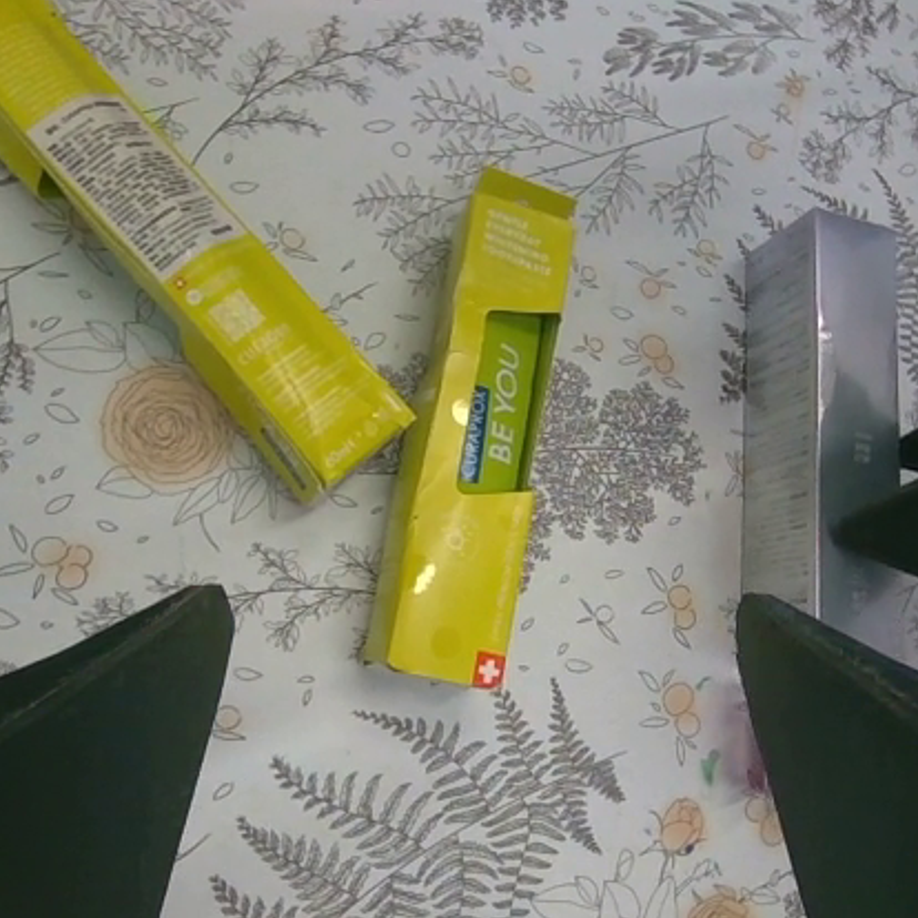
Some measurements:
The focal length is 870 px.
Input: If the gripper moves 5 centimetres in the direction it points, is it still short of the yellow toothpaste box seen at x=464, y=502, or not? (Y/N)
Output: Y
Input: Sideways distance, fingertips to the yellow toothpaste box seen at x=464, y=502? [cm]
Output: left 0.6 centimetres
Input: Exercise: find the lateral displacement from the fingertips to the silver box seen at x=823, y=369. [cm]
Output: right 11.8 centimetres
